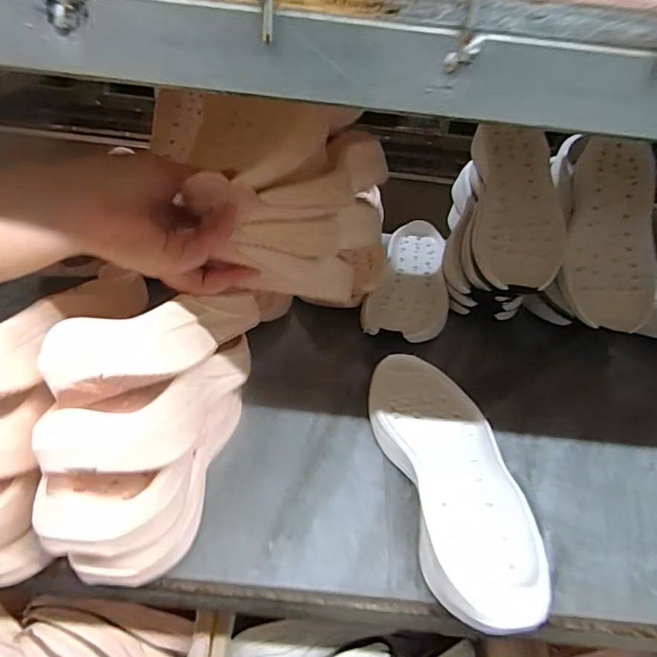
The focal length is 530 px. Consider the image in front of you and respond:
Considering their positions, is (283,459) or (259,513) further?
(283,459)

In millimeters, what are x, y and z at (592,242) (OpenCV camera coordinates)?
(325, -106, 650)

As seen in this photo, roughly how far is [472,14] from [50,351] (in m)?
0.261

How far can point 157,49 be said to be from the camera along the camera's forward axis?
0.185 m

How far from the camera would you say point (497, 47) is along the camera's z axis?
0.180 m

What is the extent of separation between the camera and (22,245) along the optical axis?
0.935ft

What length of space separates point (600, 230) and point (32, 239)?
620 mm

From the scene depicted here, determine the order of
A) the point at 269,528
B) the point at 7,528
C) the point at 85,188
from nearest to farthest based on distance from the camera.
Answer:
1. the point at 85,188
2. the point at 7,528
3. the point at 269,528

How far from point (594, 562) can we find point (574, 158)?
1.763 feet

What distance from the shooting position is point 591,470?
0.513 meters

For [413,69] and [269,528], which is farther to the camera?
[269,528]

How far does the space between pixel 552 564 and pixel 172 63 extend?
448mm

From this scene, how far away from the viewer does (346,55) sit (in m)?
0.183

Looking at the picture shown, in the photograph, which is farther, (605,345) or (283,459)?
(605,345)

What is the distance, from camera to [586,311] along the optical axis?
0.637 metres

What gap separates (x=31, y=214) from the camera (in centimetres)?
28.3

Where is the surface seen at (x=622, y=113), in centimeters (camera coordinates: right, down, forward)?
(10.5, -7.7, 18.9)

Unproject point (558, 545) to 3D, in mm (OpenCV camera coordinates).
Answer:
(194, 183, 445)

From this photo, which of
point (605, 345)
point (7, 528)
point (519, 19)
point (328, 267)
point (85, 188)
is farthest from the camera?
point (605, 345)

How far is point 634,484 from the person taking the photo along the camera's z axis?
50.4 centimetres

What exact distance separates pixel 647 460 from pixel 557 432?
0.286 ft

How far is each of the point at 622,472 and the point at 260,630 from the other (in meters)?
0.603

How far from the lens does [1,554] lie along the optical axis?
0.350m
